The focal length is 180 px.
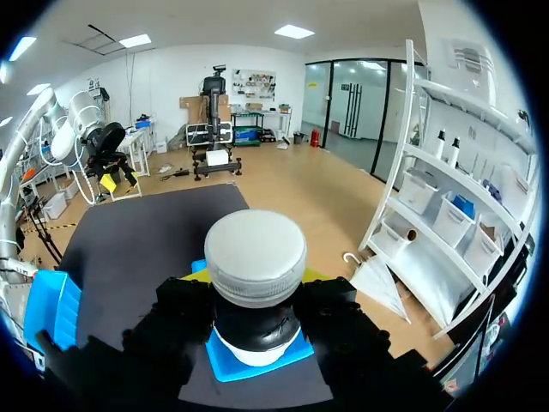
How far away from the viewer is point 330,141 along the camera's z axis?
3.861 m

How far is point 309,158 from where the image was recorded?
11.244 ft

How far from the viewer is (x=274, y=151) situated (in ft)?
11.857

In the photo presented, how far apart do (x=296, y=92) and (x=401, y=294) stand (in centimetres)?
486.9

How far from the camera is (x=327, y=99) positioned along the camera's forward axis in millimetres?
3557

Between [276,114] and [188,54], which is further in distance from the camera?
[276,114]

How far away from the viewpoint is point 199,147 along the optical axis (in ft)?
11.135

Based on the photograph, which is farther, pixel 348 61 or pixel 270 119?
pixel 270 119

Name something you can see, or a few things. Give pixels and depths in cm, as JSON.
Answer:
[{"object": "pale cap", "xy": [255, 252], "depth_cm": 7.0}]

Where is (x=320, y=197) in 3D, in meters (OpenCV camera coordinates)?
(0.705, -0.040, 2.227)

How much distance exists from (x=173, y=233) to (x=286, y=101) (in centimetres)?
475.2

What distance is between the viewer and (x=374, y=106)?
8.331 feet

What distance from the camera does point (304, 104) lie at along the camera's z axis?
4344 mm

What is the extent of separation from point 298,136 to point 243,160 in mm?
1792

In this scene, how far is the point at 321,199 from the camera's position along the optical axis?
7.163ft

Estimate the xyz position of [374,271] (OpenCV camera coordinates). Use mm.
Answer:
(811, 522, 1090)

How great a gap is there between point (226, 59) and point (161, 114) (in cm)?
193.6

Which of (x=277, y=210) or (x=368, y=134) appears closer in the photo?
(x=277, y=210)
